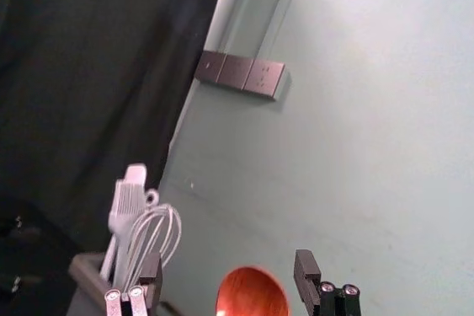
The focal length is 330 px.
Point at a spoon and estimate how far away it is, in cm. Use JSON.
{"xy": [252, 302], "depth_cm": 26.0}
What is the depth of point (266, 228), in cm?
80.2
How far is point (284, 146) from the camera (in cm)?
82.2
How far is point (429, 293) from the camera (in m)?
0.614
